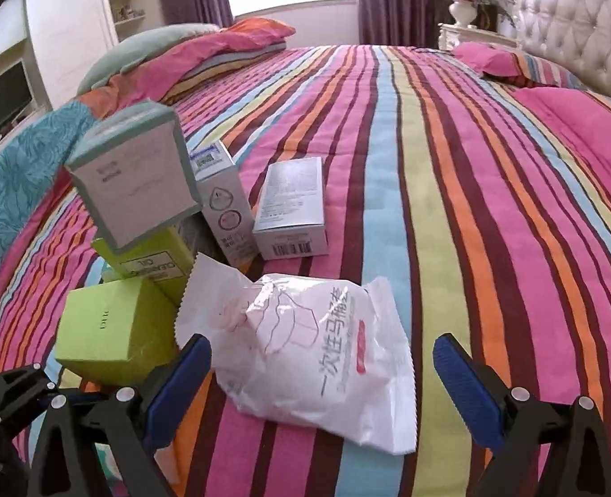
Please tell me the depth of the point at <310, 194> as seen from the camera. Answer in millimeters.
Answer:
189 mm.
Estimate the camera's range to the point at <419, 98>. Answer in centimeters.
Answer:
Estimated at 39.4 cm.
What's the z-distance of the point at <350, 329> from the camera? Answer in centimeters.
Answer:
About 12.2 cm from the camera.
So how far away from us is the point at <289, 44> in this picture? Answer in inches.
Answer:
Depth: 80.9 in.
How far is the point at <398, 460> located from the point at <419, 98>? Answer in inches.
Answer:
Around 19.4 in, point to point.
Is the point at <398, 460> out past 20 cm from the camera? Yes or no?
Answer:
No.
